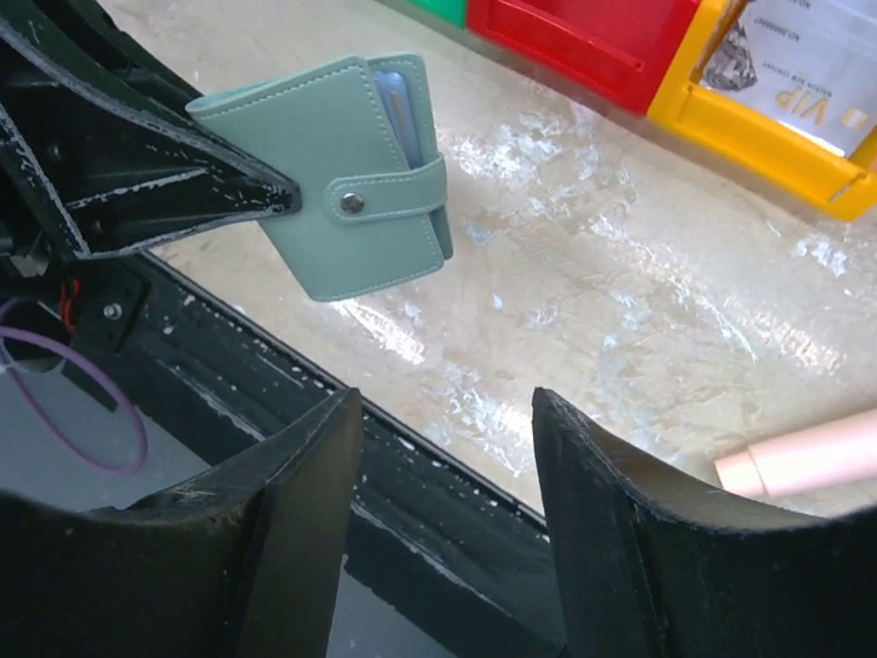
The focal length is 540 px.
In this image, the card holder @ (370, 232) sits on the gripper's left.
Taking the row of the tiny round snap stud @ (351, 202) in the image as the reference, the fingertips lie below it.
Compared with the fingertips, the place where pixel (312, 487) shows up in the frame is lower.
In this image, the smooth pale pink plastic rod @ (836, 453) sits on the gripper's right.
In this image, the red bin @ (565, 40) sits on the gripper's right.
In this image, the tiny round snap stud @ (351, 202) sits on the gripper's left.
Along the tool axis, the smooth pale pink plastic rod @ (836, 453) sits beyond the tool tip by 52 mm.
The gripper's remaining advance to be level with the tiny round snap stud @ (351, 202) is 99 mm.
